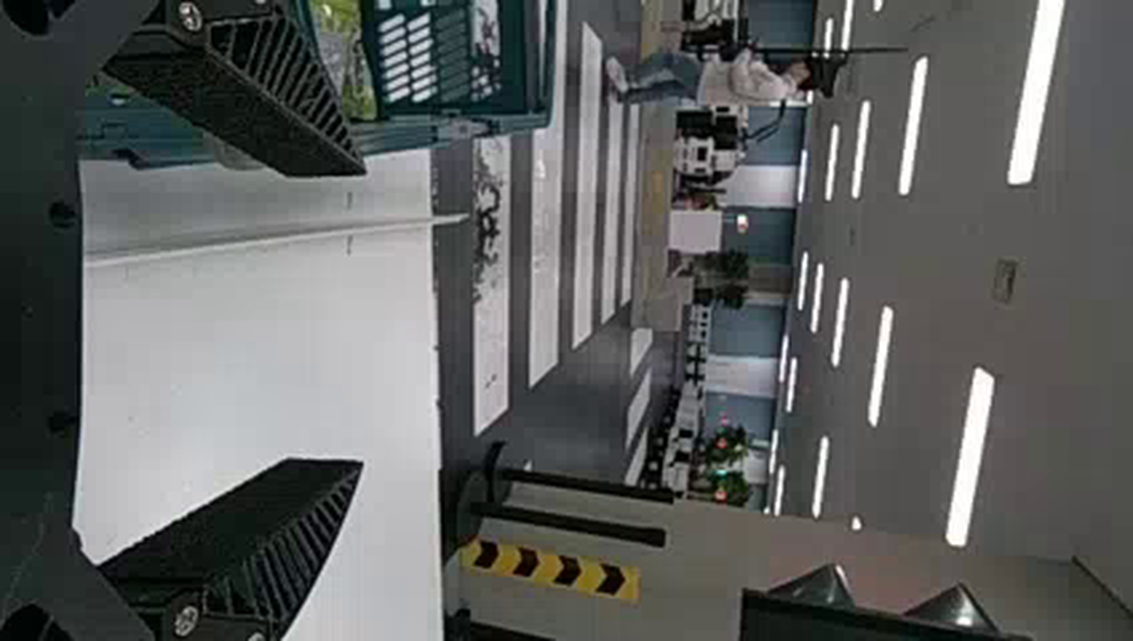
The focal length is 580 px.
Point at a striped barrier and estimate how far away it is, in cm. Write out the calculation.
Position in the image: (557, 570)
Opposite edges: (460, 553), (639, 586)
Size in pixels = sqrt((639 - 460)^2 + (586 - 553)^2) = 182 px
True size ≈ 80.5 cm
Distance from the camera = focal length * true size / size in pixels = 580 * 80.5 / 182 = 256.5 cm
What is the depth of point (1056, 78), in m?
3.12
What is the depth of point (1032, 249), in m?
3.20
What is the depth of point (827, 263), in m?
9.64
